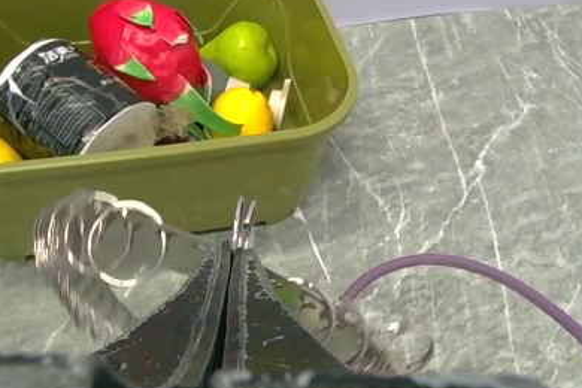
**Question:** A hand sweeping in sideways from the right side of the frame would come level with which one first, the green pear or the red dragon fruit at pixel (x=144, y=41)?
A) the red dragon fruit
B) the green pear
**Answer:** B

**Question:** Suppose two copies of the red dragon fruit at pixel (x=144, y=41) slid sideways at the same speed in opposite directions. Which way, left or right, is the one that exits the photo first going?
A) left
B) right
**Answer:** A

